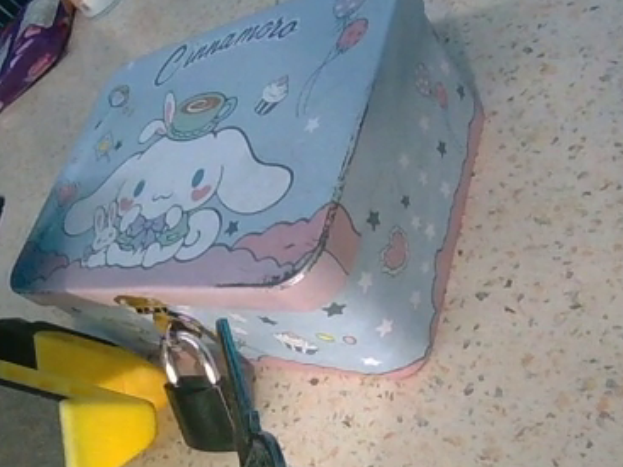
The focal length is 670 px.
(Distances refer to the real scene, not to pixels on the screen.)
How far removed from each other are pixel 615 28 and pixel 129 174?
0.648ft

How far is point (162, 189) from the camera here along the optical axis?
0.812 ft

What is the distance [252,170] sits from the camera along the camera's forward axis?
0.22 m

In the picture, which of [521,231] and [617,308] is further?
[521,231]

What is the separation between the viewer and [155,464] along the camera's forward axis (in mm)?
281

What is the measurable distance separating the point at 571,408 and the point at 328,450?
0.08m

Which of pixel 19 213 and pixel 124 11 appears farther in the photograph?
pixel 124 11

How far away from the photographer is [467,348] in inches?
8.94

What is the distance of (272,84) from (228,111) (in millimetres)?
21

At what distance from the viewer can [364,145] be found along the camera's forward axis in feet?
0.66

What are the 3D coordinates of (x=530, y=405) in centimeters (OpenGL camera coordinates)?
(6.6, -5.2, -20.5)

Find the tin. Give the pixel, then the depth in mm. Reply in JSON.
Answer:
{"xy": [262, 191], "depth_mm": 211}

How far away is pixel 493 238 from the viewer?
0.24 m

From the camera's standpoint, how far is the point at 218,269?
0.667 feet

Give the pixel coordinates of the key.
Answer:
(248,413)

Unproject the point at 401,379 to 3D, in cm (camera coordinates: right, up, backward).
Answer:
(3.1, -5.2, -23.5)

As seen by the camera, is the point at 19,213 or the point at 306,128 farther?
the point at 19,213

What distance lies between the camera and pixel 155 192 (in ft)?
0.82

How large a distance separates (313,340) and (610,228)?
10.3cm
